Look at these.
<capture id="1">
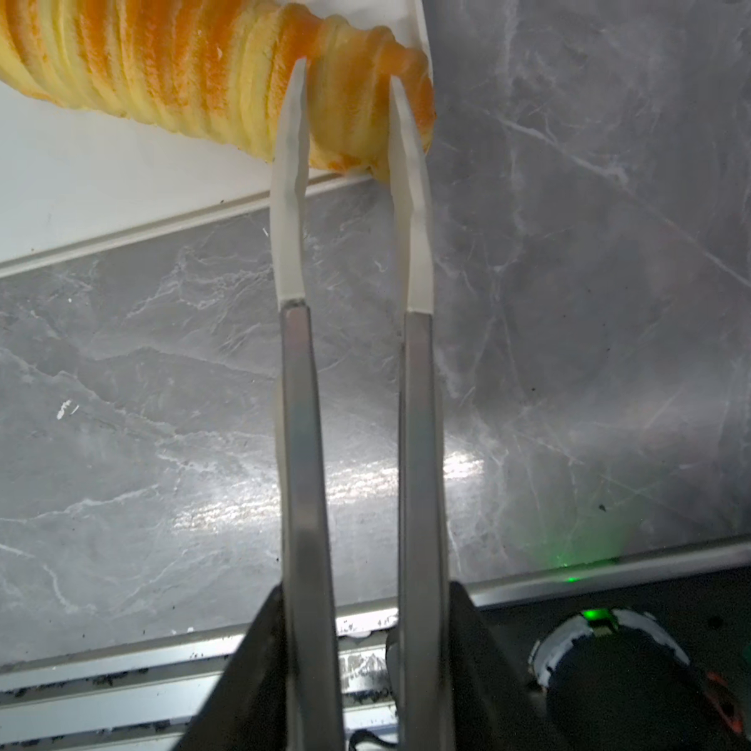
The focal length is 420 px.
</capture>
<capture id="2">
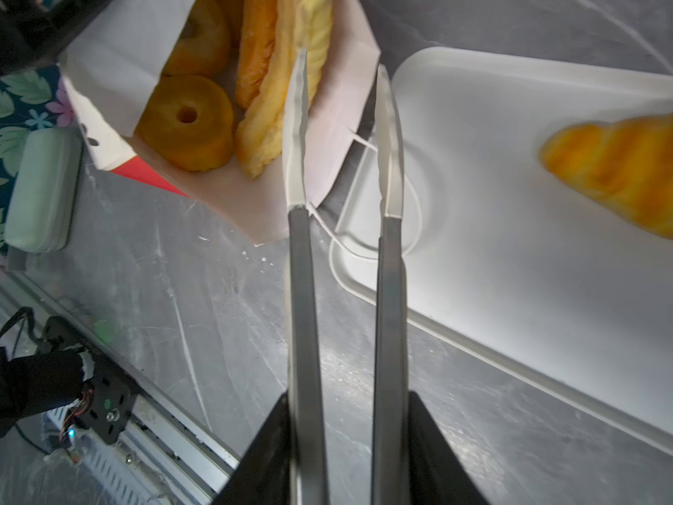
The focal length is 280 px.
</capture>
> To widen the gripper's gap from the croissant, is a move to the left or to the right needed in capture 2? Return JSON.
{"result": "left"}
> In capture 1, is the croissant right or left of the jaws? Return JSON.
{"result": "left"}
